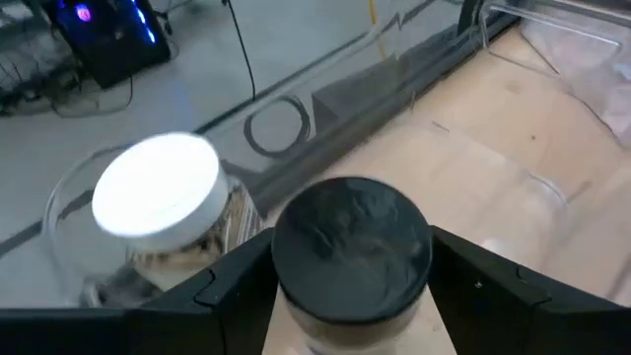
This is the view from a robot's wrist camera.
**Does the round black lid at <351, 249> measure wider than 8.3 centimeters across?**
nope

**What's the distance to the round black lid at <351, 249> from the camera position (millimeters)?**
Depth: 81 millimeters.

